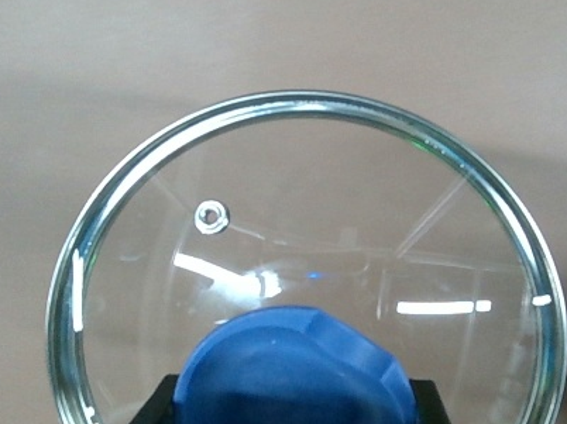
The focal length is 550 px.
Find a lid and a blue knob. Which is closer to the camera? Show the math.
Lid: at (330, 202), depth: about 35.9 cm
Blue knob: at (295, 414), depth: about 13.3 cm
Compare the depths: 13.3 < 35.9
Closer to the camera: blue knob
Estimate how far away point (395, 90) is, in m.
0.367
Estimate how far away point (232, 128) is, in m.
0.182
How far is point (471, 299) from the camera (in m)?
0.363
